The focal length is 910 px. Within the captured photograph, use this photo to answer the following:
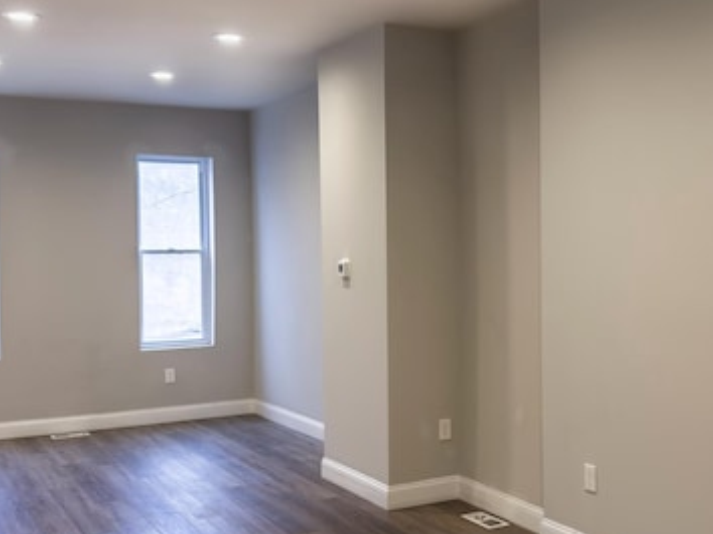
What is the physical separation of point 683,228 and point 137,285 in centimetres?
511

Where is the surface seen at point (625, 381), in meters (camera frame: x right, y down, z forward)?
(1.10, 0.47, 3.64)

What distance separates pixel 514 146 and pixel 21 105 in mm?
4265

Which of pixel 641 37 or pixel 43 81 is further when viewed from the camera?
pixel 43 81

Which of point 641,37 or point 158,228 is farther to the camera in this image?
point 158,228

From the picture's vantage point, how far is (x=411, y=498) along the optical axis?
489cm

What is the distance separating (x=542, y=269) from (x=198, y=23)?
2.18 metres

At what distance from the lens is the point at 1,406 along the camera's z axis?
23.3 feet

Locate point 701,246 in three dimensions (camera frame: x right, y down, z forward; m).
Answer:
(1.27, -0.07, 3.27)

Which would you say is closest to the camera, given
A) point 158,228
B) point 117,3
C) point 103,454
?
point 117,3

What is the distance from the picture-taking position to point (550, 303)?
4.08 m

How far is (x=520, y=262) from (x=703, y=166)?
136 centimetres

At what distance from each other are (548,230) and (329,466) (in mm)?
2249

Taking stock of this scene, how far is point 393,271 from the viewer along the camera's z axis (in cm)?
483

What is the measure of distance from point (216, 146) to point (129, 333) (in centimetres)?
169

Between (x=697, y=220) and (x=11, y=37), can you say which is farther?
(x=11, y=37)

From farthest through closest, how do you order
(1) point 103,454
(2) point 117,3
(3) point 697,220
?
(1) point 103,454
(2) point 117,3
(3) point 697,220

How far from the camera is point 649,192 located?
11.5ft

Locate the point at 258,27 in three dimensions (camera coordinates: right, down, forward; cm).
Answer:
(-51, -126, 486)

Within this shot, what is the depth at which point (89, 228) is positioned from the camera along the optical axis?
7323 millimetres

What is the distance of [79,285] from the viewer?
7.30m

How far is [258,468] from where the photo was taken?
5910mm

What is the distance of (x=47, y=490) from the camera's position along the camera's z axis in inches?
217
